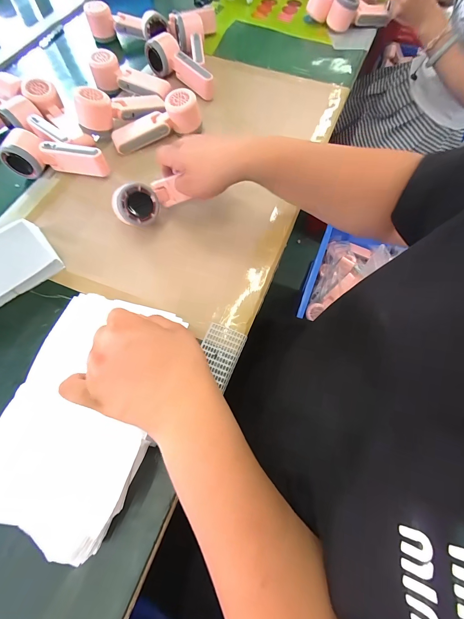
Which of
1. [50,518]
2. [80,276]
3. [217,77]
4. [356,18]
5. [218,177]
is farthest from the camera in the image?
[356,18]

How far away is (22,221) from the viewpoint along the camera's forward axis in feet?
1.363

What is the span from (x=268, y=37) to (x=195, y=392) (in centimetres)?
85.6

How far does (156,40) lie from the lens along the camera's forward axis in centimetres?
55.6

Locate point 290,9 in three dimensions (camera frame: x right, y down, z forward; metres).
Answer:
(0.153, -0.778, 0.715)

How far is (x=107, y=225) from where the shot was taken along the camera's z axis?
0.448 meters

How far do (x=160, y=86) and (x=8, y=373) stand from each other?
0.583m

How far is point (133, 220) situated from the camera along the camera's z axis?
1.300ft

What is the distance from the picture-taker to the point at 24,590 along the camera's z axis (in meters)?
0.270

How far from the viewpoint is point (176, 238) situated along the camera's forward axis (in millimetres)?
442

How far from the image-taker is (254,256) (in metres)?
0.429

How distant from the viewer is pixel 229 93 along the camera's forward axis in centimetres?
58.1

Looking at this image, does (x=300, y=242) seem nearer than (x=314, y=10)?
No

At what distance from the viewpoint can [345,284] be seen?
2.279 ft

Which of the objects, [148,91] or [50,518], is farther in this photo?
[148,91]

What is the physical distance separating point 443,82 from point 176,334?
977 mm

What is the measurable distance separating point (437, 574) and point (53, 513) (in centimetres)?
29.5

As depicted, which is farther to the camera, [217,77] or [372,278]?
[217,77]

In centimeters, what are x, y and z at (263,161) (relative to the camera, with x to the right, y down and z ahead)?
(4.1, -18.7, 34.8)

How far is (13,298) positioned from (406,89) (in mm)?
1112

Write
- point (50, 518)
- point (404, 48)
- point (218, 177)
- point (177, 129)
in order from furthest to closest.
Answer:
point (404, 48) → point (177, 129) → point (218, 177) → point (50, 518)

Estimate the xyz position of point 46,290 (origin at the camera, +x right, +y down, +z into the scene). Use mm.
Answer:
(-268, -27, 395)

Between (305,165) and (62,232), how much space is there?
1.253 feet
